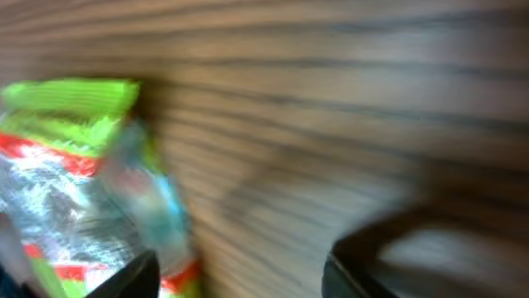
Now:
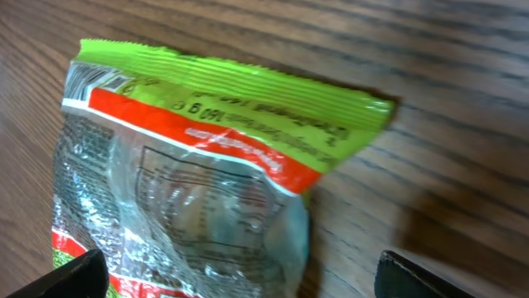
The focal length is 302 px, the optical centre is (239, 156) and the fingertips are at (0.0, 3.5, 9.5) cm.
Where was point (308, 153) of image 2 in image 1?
[75, 144]
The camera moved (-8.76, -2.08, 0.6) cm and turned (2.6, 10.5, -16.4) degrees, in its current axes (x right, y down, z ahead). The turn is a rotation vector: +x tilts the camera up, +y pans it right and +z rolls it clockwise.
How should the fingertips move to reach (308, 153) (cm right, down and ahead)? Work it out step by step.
Same point in image 1: (75, 144)
Lens distortion: small
Without the rotation = (75, 144) rotated by (-2.6, -10.5, 16.4) degrees = (6, 97)
Shift in x = 6 - 308 = -302 px
Pixels from centre = 6 - 239 = -233 px
Depth = (focal length * move right - pixels from centre * move ahead) / shift = (302 * (-8.76) - (-233) * 0.6) / (-302) = (-2645.52 - (-139.8)) / (-302) = -2505.72 / (-302) = 8.3 cm
Right of the camera = (x - centre x) * depth / focal length = (308 - 239) * 8.3 / 302 = 1.9 cm
Down from the camera = (y - centre y) * depth / focal length = (153 - 156) * 8.3 / 302 = -0.1 cm
From the fingertips = (right, down, depth) - fingertips = (1.9, -0.1, 8.3) - (0.0, 3.5, 9.5) = (1.9, -3.6, -1.2) cm
Between the fingers? no
